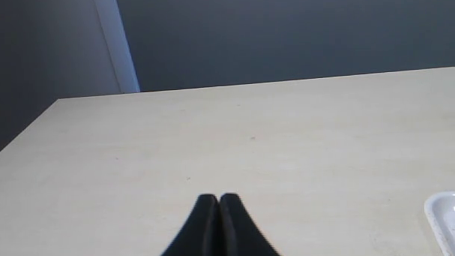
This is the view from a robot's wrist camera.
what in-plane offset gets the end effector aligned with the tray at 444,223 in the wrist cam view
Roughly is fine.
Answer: Move the gripper 218 mm right and 141 mm down.
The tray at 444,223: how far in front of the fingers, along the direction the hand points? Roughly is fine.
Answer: About 198 mm.
